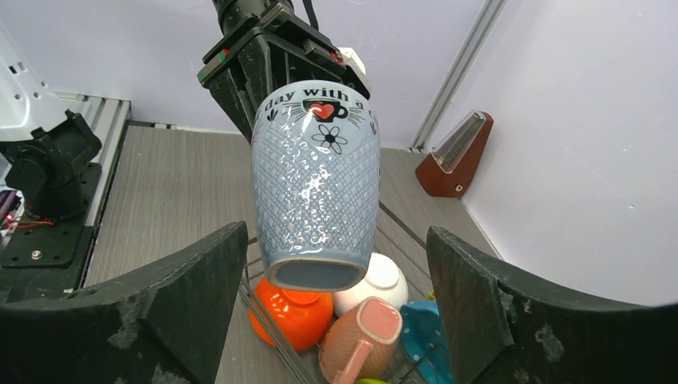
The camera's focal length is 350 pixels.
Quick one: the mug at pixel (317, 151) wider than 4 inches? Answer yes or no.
No
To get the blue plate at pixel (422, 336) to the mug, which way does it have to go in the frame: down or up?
Up
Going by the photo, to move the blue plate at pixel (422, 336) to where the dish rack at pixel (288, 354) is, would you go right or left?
Left
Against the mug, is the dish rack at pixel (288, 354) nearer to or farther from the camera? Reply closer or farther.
Farther
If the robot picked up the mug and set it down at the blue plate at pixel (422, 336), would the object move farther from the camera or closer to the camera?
Farther
